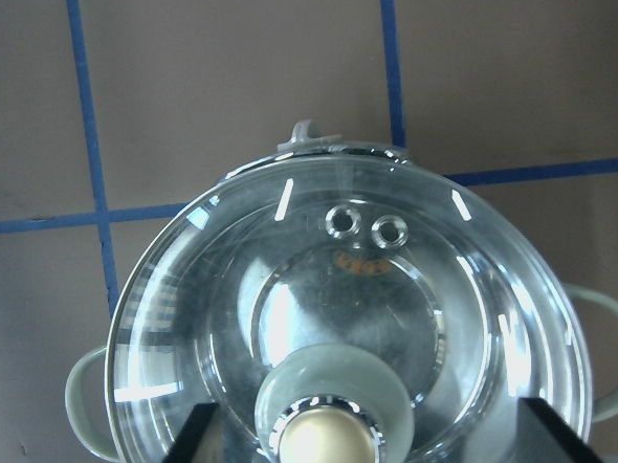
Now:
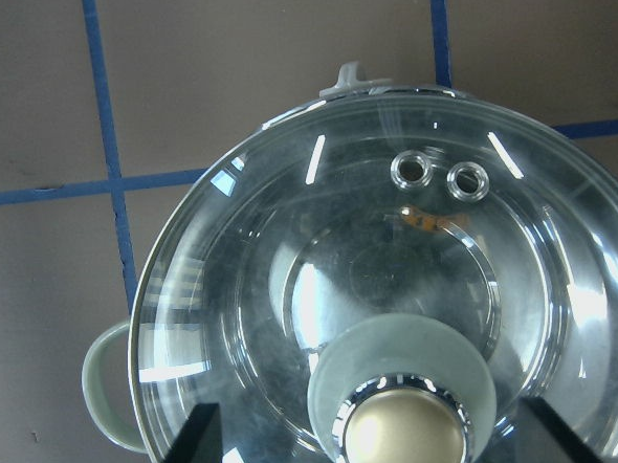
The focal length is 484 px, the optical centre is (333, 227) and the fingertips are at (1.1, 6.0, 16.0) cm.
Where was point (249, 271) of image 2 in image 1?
[222, 297]
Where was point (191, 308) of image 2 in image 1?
[165, 331]
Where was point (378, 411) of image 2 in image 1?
[309, 425]
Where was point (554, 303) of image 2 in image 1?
[492, 333]
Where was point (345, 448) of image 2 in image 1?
[279, 456]
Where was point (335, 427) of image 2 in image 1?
[271, 439]
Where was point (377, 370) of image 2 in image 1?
[311, 391]
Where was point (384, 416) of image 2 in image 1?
[313, 430]
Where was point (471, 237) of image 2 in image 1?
[418, 268]
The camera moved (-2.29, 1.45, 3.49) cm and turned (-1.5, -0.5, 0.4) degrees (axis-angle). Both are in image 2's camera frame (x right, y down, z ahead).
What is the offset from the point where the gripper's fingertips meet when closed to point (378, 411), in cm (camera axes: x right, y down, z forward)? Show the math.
In image 1: (309, 425)
Lens distortion: small
Corrected for the turn = (309, 425) rotated by (1.5, 0.5, -0.4) degrees = (315, 410)
Shift in x = 315 - 378 = -63 px
Pixels from centre = 315 - 333 = -18 px
Depth = (focal length * move right - pixels from centre * move ahead) / shift = (484 * (-2.29) - (-18) * 3.49) / (-63) = (-1108.36 - (-62.82)) / (-63) = -1045.54 / (-63) = 16.6 cm
Right of the camera = (x - centre x) * depth / focal length = (378 - 333) * 16.6 / 484 = 1.5 cm
Down from the camera = (y - centre y) * depth / focal length = (411 - 227) * 16.6 / 484 = 6.3 cm
Offset = (right, down, depth) - fingertips = (1.5, 6.3, 16.6) - (1.1, 6.0, 16.0) = (0.4, 0.3, 0.6) cm
Between the fingers? maybe
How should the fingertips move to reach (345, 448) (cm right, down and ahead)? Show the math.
In image 1: (279, 456)
Lens distortion: small
Corrected for the turn = (279, 456) rotated by (1.5, 0.5, -0.4) degrees = (285, 441)
Shift in x = 285 - 345 = -60 px
Pixels from centre = 285 - 333 = -48 px
Depth = (focal length * move right - pixels from centre * move ahead) / shift = (484 * (-2.29) - (-48) * 3.49) / (-60) = (-1108.36 - (-167.52)) / (-60) = -940.84 / (-60) = 15.7 cm
Right of the camera = (x - centre x) * depth / focal length = (345 - 333) * 15.7 / 484 = 0.4 cm
Down from the camera = (y - centre y) * depth / focal length = (448 - 227) * 15.7 / 484 = 7.2 cm
Offset = (right, down, depth) - fingertips = (0.4, 7.2, 15.7) - (1.1, 6.0, 16.0) = (-0.7, 1.2, -0.3) cm
Between the fingers? maybe
